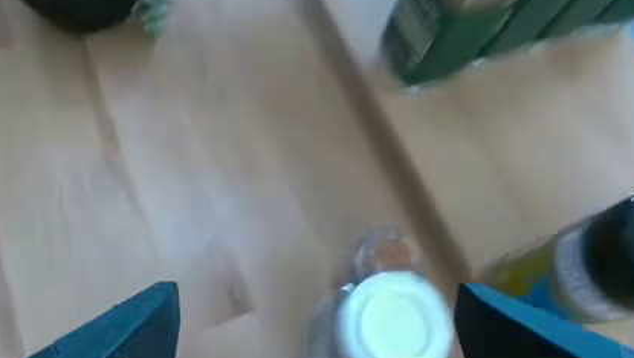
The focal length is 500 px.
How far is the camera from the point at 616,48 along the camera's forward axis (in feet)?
1.192

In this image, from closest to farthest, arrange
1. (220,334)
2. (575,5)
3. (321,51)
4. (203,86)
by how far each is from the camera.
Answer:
(220,334) → (575,5) → (203,86) → (321,51)

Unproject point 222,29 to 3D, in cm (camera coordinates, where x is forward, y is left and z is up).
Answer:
(36.6, 7.0, 10.9)

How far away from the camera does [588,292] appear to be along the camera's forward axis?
0.203 m

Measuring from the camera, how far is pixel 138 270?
287 millimetres

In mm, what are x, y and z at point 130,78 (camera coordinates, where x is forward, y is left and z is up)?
(337, 129, 69)

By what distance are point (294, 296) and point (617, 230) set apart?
0.174m

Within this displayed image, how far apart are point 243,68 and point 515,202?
20.1cm

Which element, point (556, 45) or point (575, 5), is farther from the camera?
point (556, 45)

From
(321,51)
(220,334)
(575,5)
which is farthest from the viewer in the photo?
(321,51)

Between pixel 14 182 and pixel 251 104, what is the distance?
0.530 feet

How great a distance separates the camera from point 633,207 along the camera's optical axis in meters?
0.191

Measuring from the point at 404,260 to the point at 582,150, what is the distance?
15.0cm

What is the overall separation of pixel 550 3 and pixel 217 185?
218 mm

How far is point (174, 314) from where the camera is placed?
3.85 inches

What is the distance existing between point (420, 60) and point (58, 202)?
0.233 m

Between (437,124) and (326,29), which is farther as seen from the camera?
(326,29)

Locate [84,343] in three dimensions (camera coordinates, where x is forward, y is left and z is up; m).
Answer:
(0.070, 0.035, -0.025)

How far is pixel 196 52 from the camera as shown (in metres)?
0.355

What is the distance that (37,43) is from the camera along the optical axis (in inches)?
13.13

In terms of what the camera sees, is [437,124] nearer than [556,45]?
Yes

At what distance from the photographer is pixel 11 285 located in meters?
0.269

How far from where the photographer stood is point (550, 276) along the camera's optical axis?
8.64 inches
